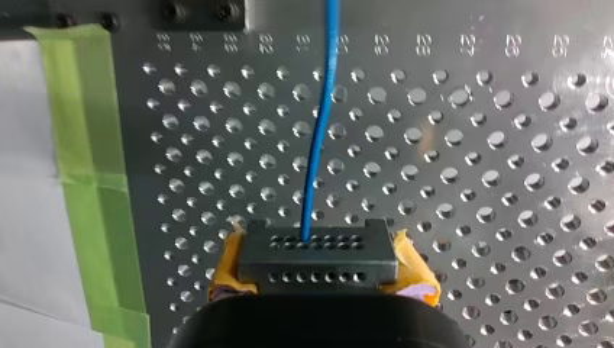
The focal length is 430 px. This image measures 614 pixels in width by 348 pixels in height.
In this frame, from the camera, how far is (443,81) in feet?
0.701

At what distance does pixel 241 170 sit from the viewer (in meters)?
0.256

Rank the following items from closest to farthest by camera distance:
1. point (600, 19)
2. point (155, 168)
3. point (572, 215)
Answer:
point (600, 19), point (572, 215), point (155, 168)

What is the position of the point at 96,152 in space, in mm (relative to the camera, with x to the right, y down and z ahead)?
(-135, -21, 277)

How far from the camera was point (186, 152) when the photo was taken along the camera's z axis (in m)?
0.261

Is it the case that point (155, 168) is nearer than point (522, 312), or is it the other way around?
point (522, 312)

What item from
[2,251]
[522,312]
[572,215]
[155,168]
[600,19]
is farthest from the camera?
[2,251]

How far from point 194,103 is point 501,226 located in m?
0.181

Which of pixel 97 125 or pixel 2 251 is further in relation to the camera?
pixel 2 251

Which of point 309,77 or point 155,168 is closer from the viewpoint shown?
point 309,77

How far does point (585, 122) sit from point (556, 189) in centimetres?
3.4

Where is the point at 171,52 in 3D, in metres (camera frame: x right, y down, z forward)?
(-0.076, -0.074, 0.243)

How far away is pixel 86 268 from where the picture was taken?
0.312 m

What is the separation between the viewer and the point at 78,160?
28.3cm

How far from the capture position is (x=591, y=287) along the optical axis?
0.227 m

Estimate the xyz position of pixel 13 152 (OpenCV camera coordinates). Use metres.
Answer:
(-0.200, -0.023, 0.296)

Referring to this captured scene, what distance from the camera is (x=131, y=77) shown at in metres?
0.254

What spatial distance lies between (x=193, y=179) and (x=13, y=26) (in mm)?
145

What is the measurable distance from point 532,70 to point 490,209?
0.233 ft

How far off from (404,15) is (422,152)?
68 mm

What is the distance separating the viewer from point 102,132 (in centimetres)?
27.2

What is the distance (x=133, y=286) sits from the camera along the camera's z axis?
306 mm

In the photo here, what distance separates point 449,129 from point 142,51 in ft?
0.570
